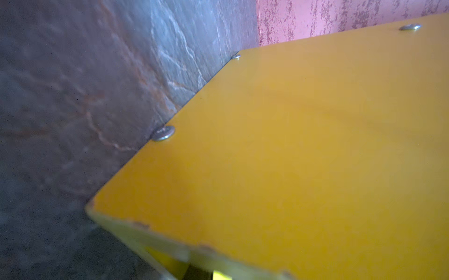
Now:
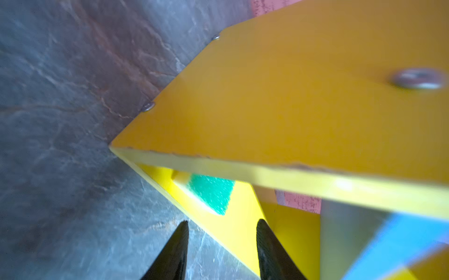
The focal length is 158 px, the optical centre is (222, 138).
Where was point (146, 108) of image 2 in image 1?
[161, 136]
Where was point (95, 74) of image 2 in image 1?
[84, 67]
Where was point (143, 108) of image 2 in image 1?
[154, 134]
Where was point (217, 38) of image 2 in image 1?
[236, 57]
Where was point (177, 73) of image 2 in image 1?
[198, 90]
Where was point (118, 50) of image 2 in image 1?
[130, 38]
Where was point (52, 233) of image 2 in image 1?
out of view
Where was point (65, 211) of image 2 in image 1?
out of view
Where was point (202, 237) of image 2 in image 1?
out of view
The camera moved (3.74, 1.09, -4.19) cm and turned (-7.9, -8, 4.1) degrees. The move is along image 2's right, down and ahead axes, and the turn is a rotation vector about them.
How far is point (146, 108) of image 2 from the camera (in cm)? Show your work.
Same point in image 1: (161, 136)
Lens distortion: small
Corrected for the turn = (161, 136) rotated by (7.9, 8, -4.1) degrees = (184, 118)
Parallax in x = 184 - 146 = 38 px
Pixels from centre = 184 - 222 = -38 px
Depth = (focal length × move right - pixels from centre × move ahead) / parallax = (158 × 3.74 - (-38) × (-4.19)) / 38 = (590.92 - 159.22) / 38 = 431.7 / 38 = 11.4 cm
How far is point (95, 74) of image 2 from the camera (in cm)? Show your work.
Same point in image 1: (84, 67)
Lens distortion: small
Corrected for the turn = (84, 67) rotated by (7.9, 8, -4.1) degrees = (107, 58)
Parallax in y = 58 - 74 = -16 px
Pixels from centre = 58 - 138 = -80 px
Depth = (focal length × move down - pixels from centre × move ahead) / parallax = (158 × 1.09 - (-80) × (-4.19)) / (-16) = (172.22 - 335.2) / (-16) = -162.98 / (-16) = 10.2 cm
